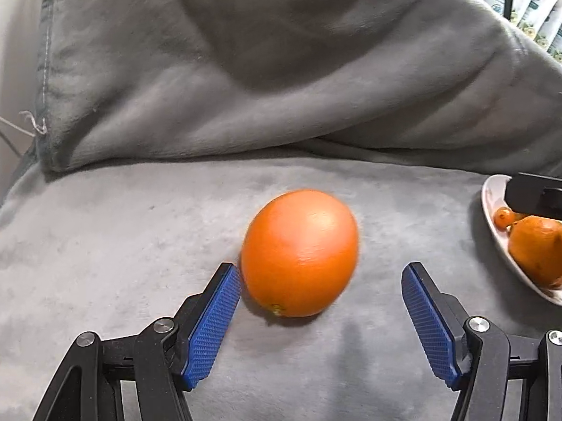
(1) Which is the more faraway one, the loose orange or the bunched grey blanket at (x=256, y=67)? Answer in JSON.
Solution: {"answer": "bunched grey blanket"}
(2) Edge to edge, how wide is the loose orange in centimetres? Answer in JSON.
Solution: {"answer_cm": 6.0}
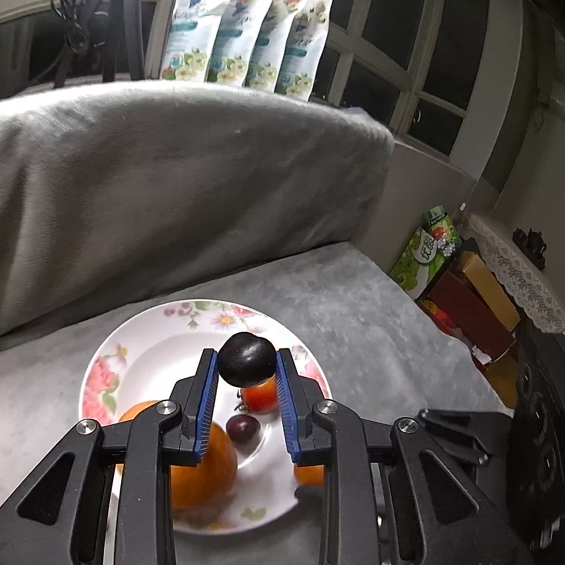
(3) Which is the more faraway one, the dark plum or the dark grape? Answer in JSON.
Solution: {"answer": "dark grape"}
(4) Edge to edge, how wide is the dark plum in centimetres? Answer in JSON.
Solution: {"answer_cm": 2.6}
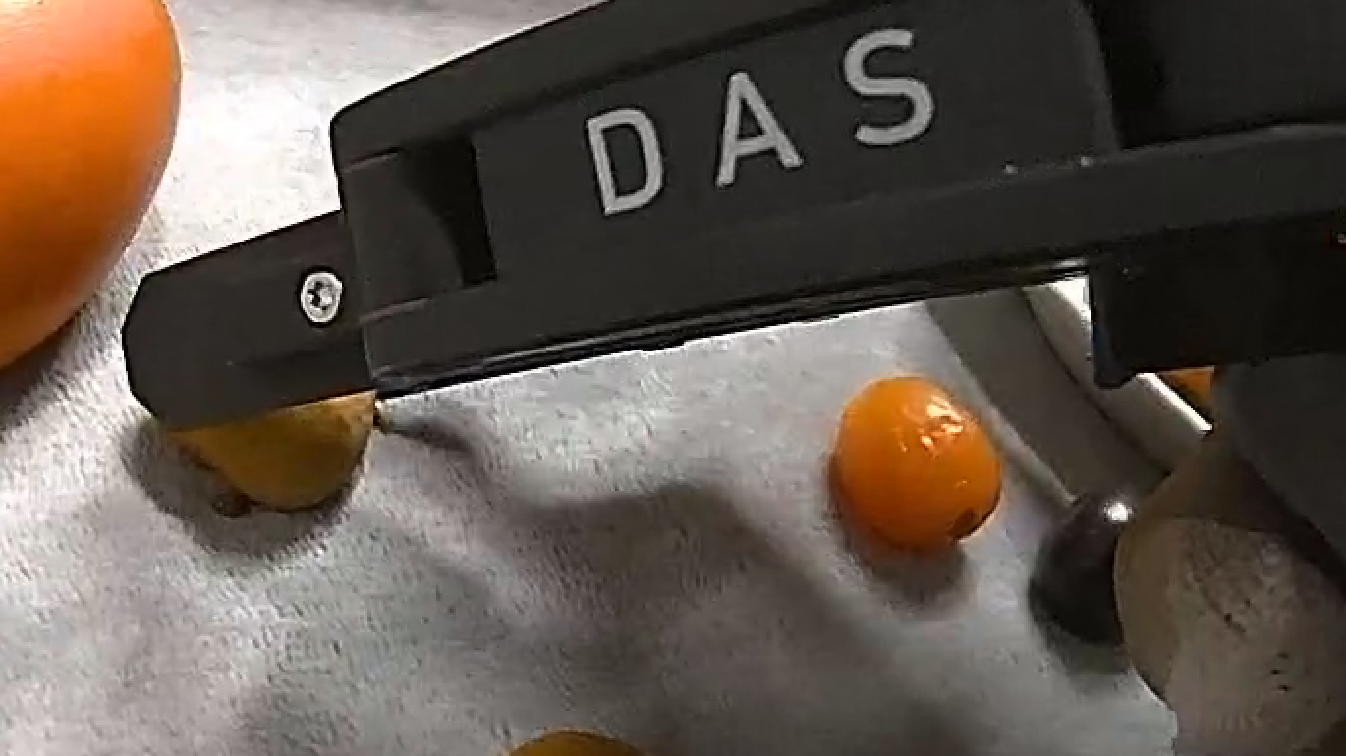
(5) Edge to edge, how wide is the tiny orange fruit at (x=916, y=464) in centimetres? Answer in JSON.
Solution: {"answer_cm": 2.8}
